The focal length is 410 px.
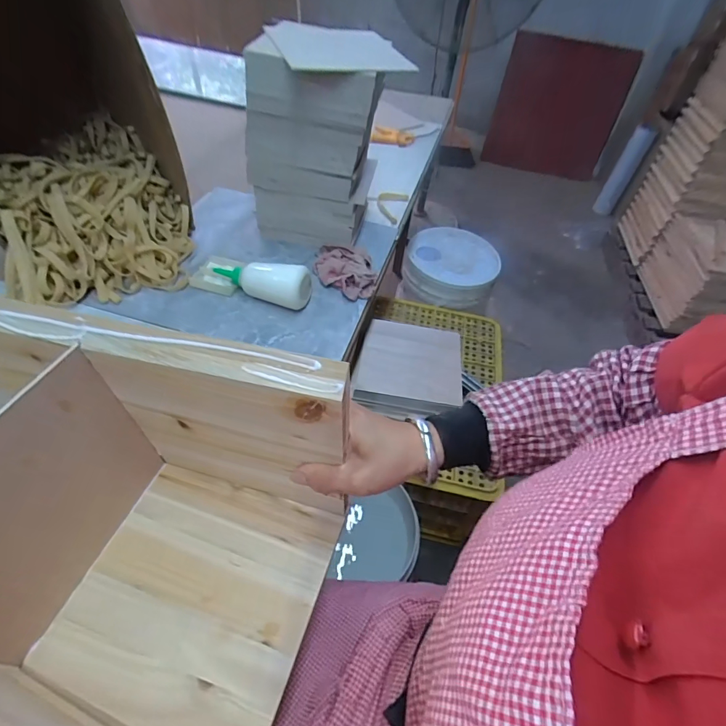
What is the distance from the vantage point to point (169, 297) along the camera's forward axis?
0.616 meters

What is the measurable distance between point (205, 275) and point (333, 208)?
0.238 m

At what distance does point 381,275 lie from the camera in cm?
70.1

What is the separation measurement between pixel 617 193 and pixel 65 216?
2698mm

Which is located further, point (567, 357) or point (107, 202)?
point (567, 357)

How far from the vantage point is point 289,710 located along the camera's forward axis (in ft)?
1.354

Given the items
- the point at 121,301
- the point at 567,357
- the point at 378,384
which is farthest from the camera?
the point at 567,357

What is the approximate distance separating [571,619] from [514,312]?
5.687ft

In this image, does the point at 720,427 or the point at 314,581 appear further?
the point at 314,581

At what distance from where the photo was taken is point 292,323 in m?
0.615

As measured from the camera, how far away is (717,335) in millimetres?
280

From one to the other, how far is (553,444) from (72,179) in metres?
0.750

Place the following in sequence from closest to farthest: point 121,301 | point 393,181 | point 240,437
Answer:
point 240,437, point 121,301, point 393,181

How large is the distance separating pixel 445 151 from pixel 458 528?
2286mm

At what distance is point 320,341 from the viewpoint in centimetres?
59.5

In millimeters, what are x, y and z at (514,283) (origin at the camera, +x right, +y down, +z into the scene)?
(687, -361, 1842)

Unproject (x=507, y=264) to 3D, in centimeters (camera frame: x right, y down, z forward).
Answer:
(68.3, -46.8, 192.7)

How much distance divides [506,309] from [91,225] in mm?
1523

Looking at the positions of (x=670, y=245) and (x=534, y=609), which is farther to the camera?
(x=670, y=245)

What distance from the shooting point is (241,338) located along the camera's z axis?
0.591m

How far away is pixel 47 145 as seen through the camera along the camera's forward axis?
0.719m

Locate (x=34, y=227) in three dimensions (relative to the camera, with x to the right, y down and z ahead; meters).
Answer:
(-0.466, -0.193, 0.579)

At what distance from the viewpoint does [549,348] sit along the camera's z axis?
1644 mm
